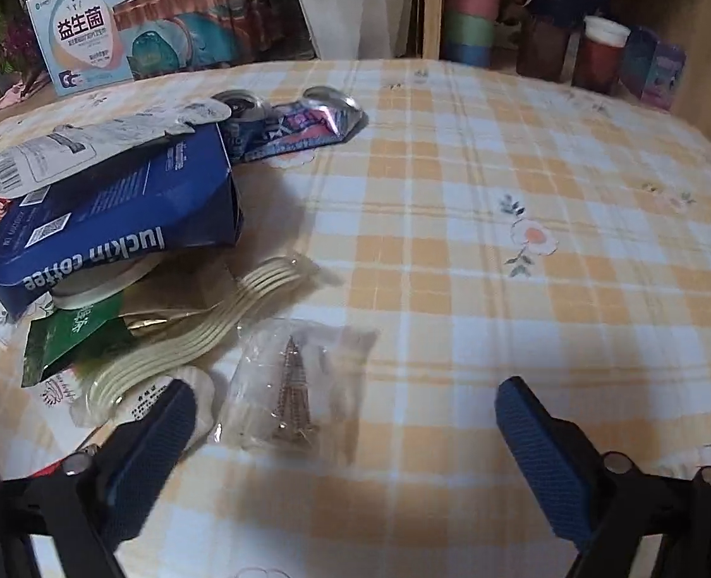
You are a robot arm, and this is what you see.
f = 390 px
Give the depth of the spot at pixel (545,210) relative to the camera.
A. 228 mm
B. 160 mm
A
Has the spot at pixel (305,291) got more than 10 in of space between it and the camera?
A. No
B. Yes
A
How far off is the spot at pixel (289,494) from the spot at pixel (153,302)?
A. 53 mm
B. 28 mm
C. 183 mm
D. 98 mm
D
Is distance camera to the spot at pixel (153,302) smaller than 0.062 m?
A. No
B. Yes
A
